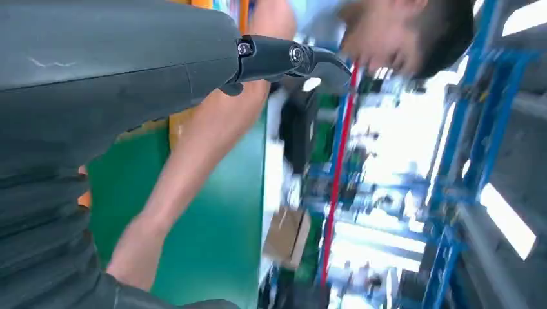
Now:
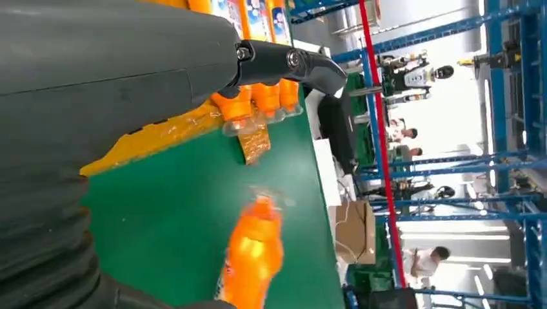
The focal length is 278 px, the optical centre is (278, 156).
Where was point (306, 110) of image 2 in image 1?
[268, 108]
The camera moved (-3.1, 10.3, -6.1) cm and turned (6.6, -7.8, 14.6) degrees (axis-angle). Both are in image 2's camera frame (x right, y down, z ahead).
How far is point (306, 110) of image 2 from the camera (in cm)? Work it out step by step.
Same point in image 1: (268, 108)
Lens distortion: small
With the camera's turn undone = (268, 108) rotated by (-6.6, 7.8, -14.6) degrees = (298, 139)
Parallax in y = 139 - 110 = 29 px
Pixels from centre = 139 - 156 = -17 px
Depth = (focal length × move down - pixels from centre × move ahead) / parallax = (278 × 10.3 - (-17) × (-6.1)) / 29 = (2863.4 - 103.7) / 29 = 2759.7 / 29 = 95.2 cm
